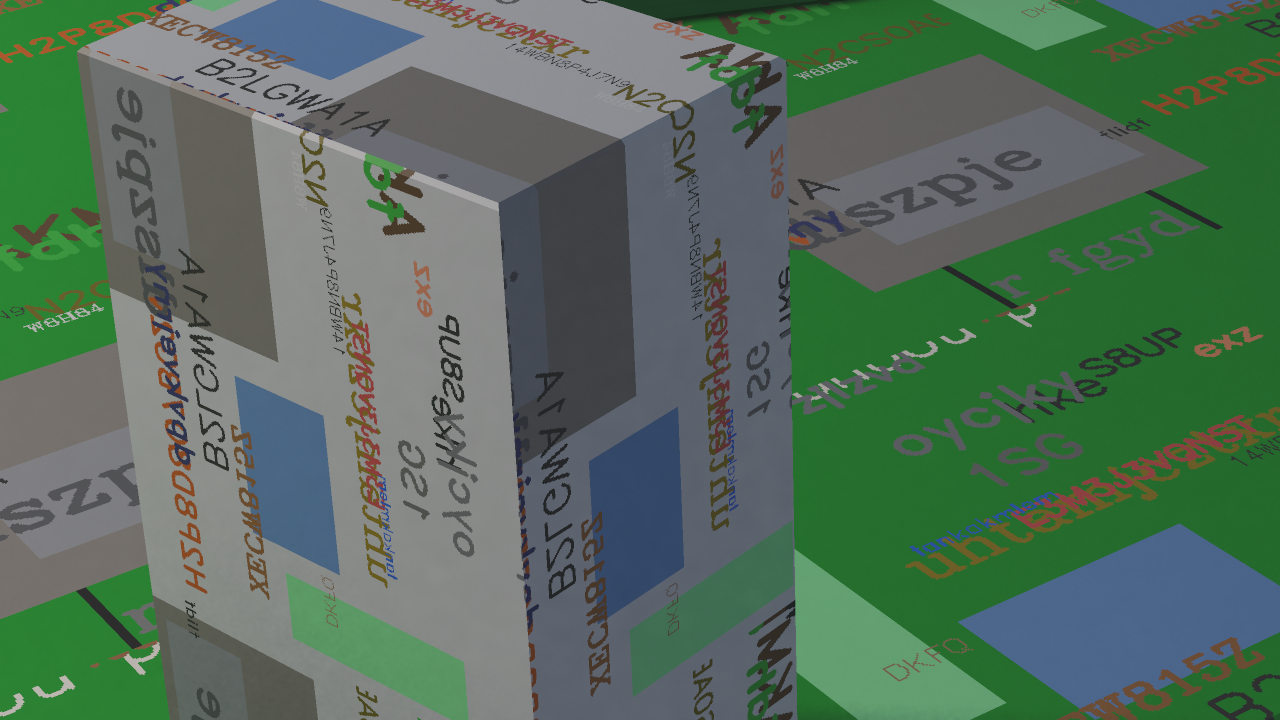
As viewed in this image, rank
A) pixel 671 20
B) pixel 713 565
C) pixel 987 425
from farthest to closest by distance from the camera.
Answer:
pixel 671 20 > pixel 987 425 > pixel 713 565

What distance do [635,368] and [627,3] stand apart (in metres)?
0.43

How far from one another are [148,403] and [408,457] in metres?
0.07

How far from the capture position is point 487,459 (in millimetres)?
464

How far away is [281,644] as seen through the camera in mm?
524

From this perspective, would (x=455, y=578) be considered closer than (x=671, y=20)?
Yes

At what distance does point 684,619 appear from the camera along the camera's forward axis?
506 mm

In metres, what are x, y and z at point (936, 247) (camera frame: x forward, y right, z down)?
(0.769, 0.073, -0.028)

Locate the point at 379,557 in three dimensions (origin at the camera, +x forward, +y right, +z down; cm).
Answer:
(49.4, -4.1, 3.1)

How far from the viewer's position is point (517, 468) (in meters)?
0.46

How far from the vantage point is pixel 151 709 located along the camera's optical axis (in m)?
0.61

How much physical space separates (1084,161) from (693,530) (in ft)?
1.10

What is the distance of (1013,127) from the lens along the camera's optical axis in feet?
2.71

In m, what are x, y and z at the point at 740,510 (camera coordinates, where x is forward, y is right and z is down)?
(0.509, 0.016, 0.025)

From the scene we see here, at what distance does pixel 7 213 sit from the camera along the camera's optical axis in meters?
0.81

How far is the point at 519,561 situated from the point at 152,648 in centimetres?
18.3

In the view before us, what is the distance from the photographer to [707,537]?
50.4 centimetres

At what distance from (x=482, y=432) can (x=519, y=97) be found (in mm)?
51

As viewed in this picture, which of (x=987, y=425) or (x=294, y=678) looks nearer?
(x=294, y=678)

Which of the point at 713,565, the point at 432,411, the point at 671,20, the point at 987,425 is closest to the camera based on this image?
the point at 432,411

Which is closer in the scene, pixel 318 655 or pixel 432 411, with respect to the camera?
pixel 432 411

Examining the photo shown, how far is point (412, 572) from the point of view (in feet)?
1.60
